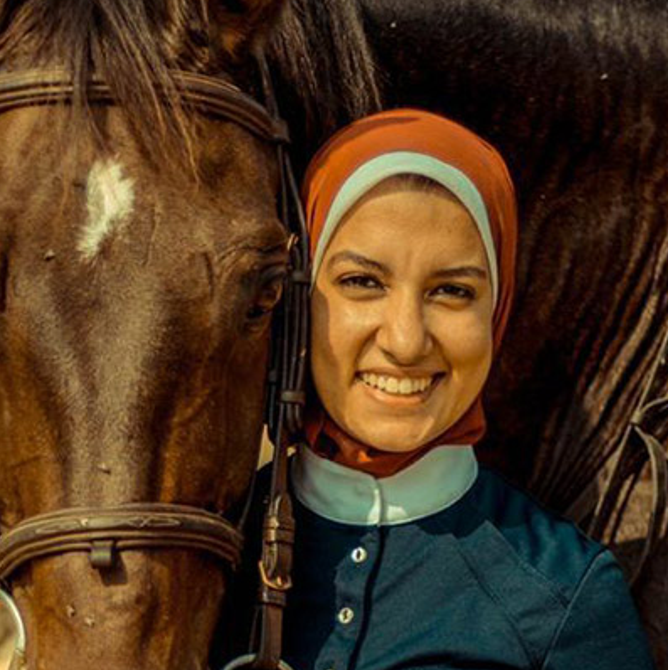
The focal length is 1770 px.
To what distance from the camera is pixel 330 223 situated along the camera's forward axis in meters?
2.03

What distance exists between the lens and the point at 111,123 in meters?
1.93

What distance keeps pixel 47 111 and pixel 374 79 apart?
1.63 ft

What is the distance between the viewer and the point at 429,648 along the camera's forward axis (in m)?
1.96

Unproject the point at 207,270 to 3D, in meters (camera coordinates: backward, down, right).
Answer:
(-1.88, -0.07, -0.13)

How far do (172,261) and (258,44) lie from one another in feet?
1.12

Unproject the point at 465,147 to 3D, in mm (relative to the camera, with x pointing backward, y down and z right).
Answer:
(-2068, -217, 152)

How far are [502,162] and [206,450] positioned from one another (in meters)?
0.57

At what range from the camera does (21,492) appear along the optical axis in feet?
6.20

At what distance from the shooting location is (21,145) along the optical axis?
1.94 metres

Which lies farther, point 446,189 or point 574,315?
point 574,315

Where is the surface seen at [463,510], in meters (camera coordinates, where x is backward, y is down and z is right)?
(-2.07, 0.21, 0.15)

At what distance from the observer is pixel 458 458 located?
210 cm

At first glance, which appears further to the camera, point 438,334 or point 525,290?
point 525,290

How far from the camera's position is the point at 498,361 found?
2.50m

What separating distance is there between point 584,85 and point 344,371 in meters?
0.71

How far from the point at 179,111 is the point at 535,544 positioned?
638 mm

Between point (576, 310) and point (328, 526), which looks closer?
point (328, 526)

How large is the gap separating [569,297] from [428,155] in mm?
555

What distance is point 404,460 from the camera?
2.08 metres

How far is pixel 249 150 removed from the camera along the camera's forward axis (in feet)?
6.57
